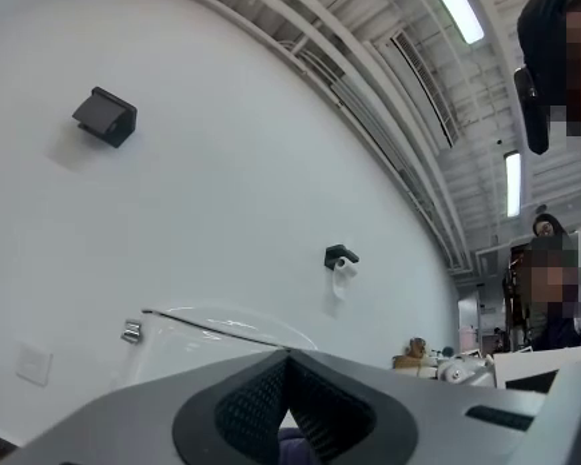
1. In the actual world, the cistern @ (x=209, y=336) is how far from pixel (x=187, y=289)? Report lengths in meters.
0.31
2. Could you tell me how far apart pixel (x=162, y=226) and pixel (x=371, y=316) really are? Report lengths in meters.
1.19
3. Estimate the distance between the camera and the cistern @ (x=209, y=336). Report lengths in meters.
0.28
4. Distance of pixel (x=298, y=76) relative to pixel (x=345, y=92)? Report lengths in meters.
0.50
